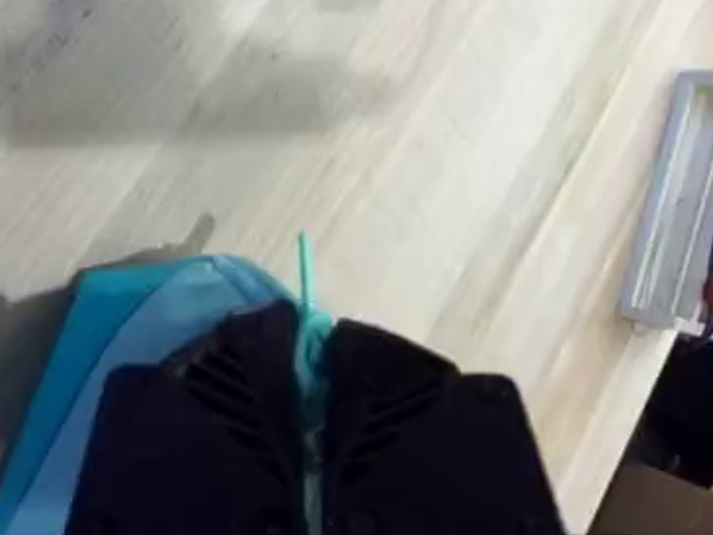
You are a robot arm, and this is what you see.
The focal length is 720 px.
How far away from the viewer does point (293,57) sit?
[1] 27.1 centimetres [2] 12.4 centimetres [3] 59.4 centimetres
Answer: [1] 27.1 centimetres
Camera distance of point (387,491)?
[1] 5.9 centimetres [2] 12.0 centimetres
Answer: [2] 12.0 centimetres
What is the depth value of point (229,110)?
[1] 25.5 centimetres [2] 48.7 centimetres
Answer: [1] 25.5 centimetres
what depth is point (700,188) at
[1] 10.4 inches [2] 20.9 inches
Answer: [2] 20.9 inches
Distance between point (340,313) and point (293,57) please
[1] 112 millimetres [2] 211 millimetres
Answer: [1] 112 millimetres
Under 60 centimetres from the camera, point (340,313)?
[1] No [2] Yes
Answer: [2] Yes
